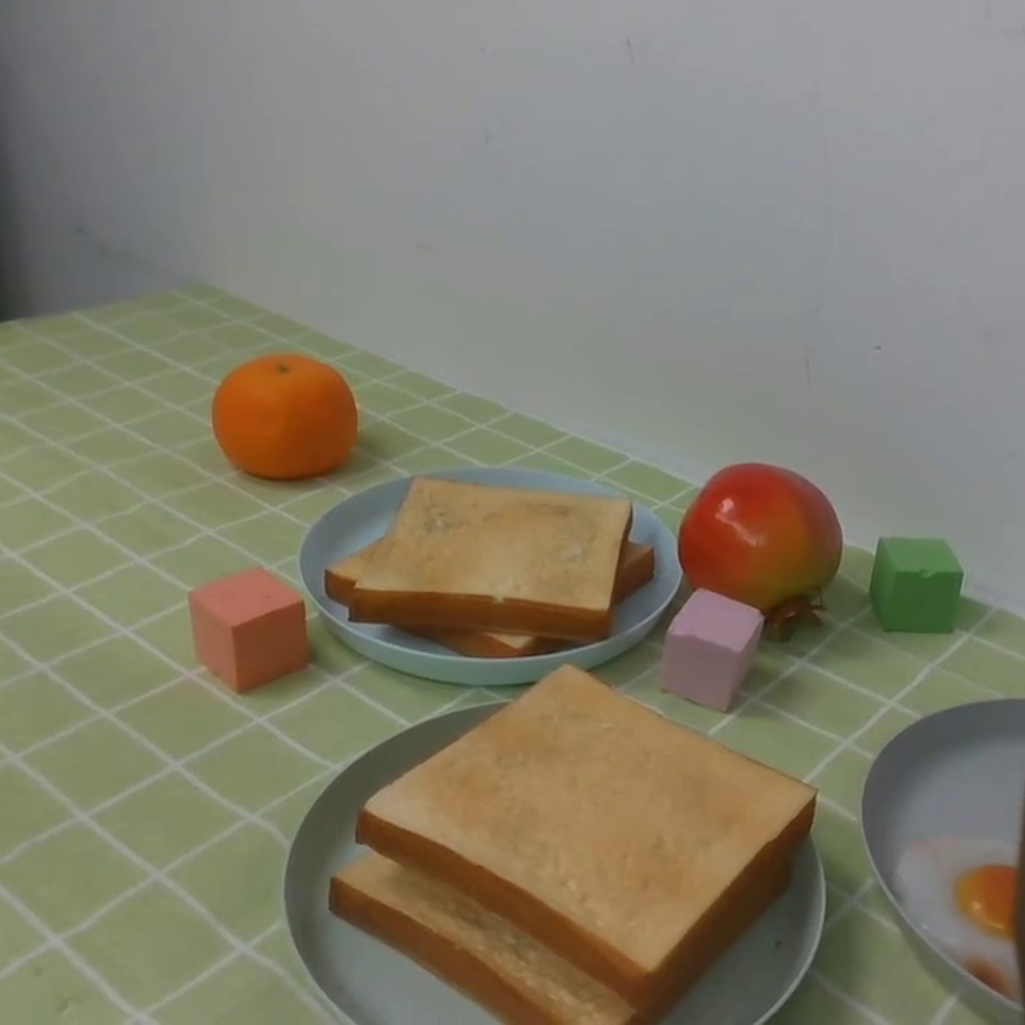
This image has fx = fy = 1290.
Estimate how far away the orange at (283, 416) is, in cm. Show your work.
Real span ≈ 7.8 cm
Endpoints: (211, 416), (358, 416)
Span in the image = 358 - 211 = 147 px
Distance = focal length × real span / span in the image = 1290 × 7.8 / 147 = 68.4 cm
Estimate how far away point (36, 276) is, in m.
1.16
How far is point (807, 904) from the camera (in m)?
0.45
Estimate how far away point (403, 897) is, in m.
0.43
